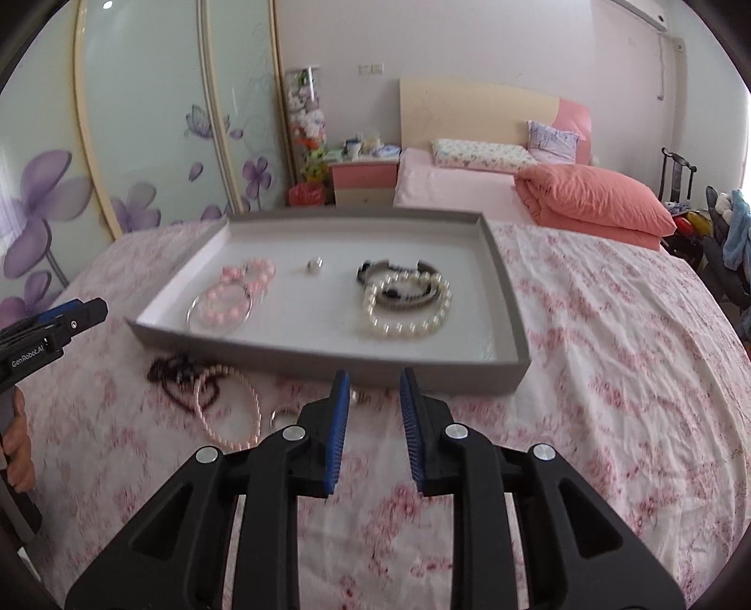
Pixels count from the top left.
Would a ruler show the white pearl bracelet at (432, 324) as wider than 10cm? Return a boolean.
False
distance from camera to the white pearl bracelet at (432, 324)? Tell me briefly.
It's about 21.0cm away.
